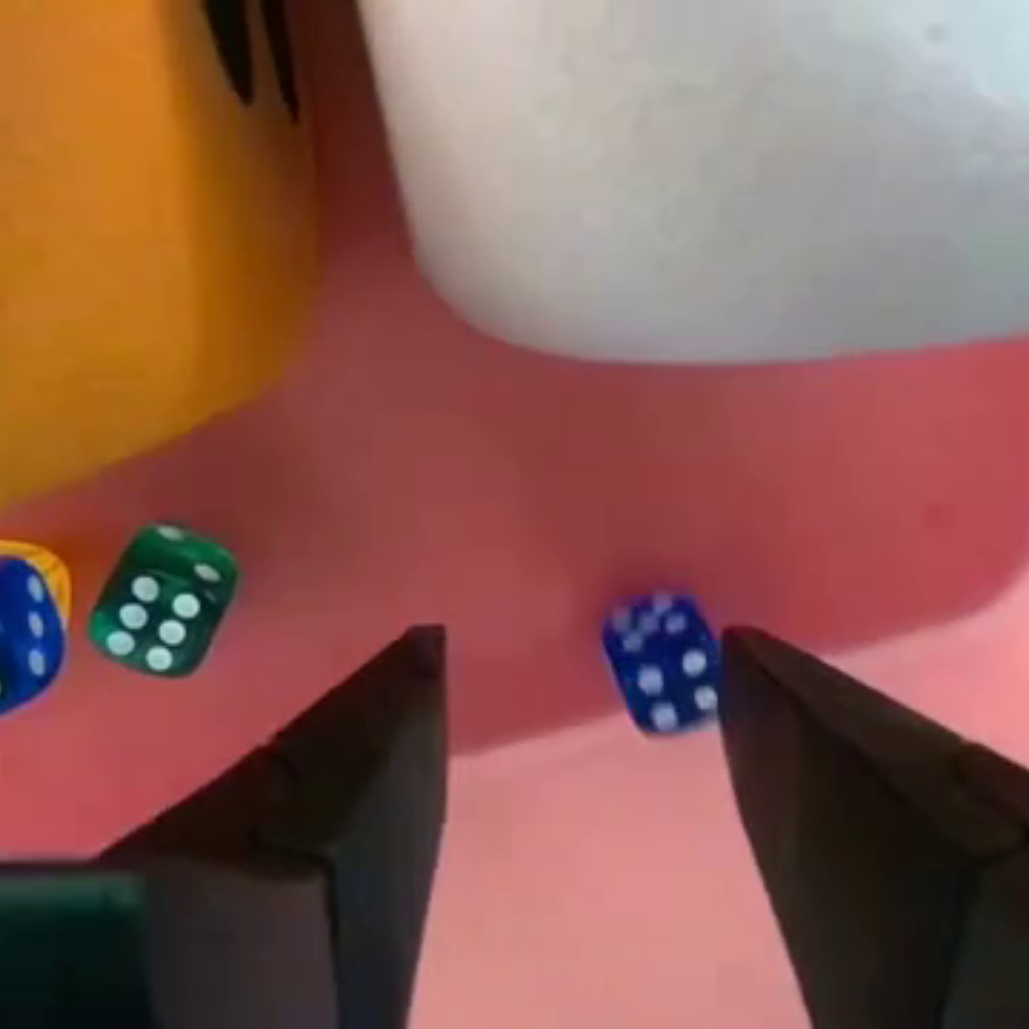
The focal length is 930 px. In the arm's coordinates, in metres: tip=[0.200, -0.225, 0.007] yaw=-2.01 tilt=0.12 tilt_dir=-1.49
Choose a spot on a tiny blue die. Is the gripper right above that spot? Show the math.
Tiny blue die: at (661, 664)
Spot straight below the gripper: (569, 601)
Error right in the image ≈ 0.010 m
Error up in the image ≈ -0.005 m
Image right, in the arm's axes = (cos(yaw), sin(yaw)) = (cos(-2.01), sin(-2.01)) = (-0.425, -0.905)
Image up, in the arm's axes = (-sin(yaw), cos(yaw)) = (0.905, -0.425)
Move = error right * image right + error up * image up = 0.010 * (-0.425, -0.905) + (-0.005) * (0.905, -0.425) = (-0.009, -0.007) m
Goal = tip + move = (0.200, -0.225) + (-0.009, -0.007) = (0.191, -0.232) m
Distance to move = sqrt((-0.009)^2 + (-0.007)^2) = 0.011 m
Lined up (within 0.02 m)? 0.011 < 0.02, so yes
